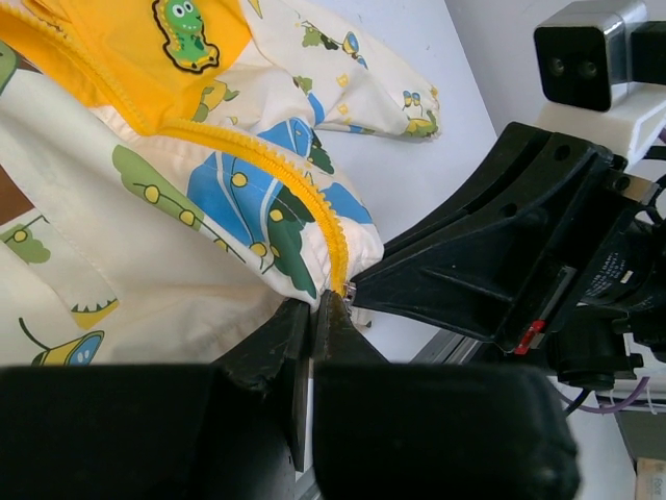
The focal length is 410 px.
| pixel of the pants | Pants not visible |
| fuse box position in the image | No fuse box visible |
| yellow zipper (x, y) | (281,172) |
